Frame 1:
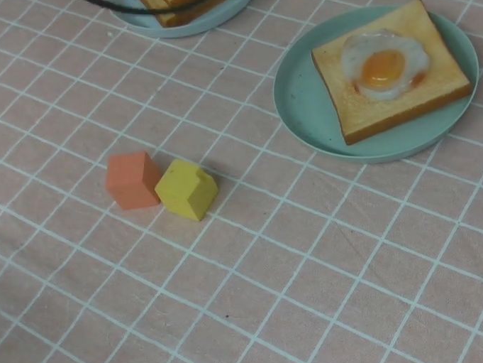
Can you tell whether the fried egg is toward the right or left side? right
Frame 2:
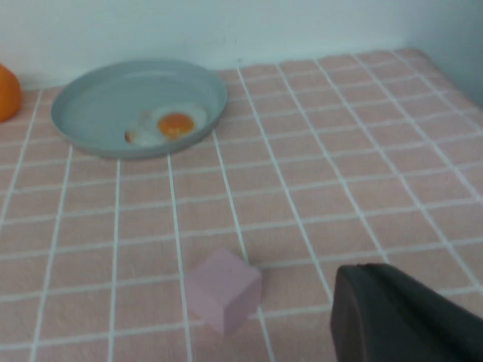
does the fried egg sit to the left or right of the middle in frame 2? left
